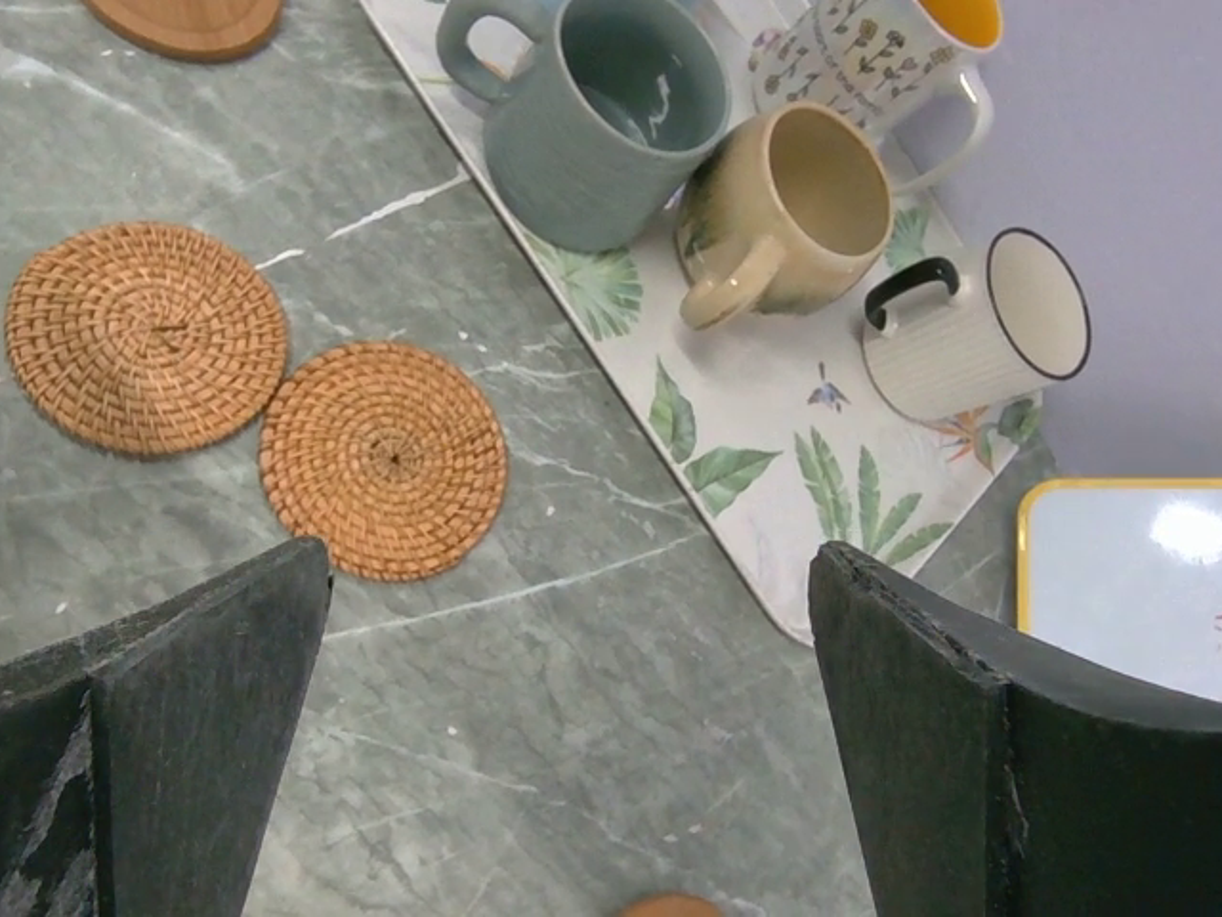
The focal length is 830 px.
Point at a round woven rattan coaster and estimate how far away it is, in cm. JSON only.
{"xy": [384, 440], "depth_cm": 36.0}
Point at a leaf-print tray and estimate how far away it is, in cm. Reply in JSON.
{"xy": [806, 469], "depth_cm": 46.9}
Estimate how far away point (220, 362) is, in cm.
33.7
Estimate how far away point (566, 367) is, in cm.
41.9
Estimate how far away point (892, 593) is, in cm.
11.2
